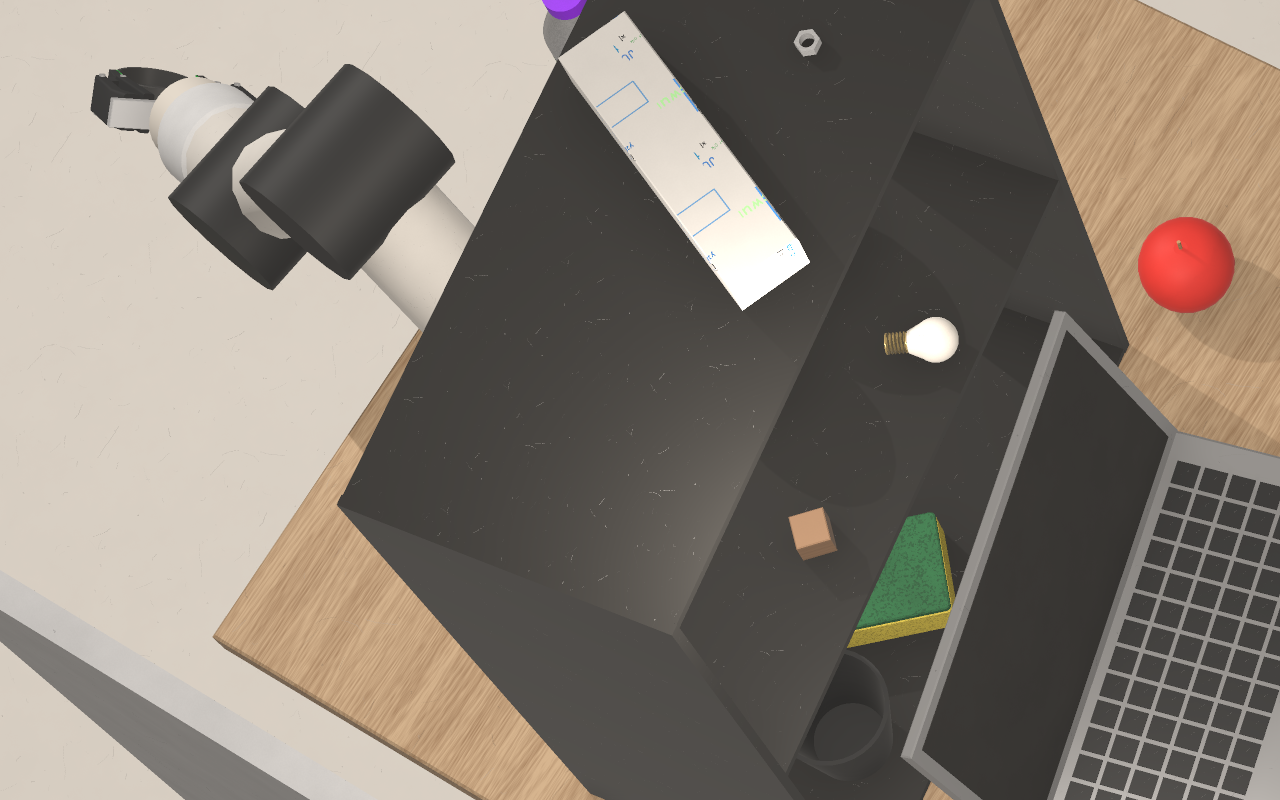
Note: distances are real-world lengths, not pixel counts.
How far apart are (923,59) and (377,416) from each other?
2.471 ft

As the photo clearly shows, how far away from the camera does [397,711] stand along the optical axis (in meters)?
3.131

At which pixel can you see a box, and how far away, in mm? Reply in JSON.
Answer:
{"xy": [684, 160], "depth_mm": 2546}

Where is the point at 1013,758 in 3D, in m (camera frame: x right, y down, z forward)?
(0.237, 0.227, 2.935)

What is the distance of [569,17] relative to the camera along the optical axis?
10.176 feet

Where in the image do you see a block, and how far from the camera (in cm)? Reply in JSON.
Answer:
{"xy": [813, 533], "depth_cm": 276.9}

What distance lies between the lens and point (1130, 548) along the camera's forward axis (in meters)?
3.025

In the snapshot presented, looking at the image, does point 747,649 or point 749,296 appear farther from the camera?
point 747,649

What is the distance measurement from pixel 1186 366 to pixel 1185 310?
0.040m

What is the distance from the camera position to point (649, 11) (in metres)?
2.624

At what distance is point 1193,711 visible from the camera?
9.791 feet

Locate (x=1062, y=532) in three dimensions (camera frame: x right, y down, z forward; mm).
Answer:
(269, 84, 2947)

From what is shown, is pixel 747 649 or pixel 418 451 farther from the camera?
pixel 747 649

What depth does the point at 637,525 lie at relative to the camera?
2512 millimetres

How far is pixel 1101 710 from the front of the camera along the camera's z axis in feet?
9.840

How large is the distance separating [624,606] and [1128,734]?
0.600 metres

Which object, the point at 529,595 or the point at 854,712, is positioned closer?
the point at 529,595

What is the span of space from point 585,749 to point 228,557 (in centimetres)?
131.8

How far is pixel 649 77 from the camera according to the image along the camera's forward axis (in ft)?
8.431
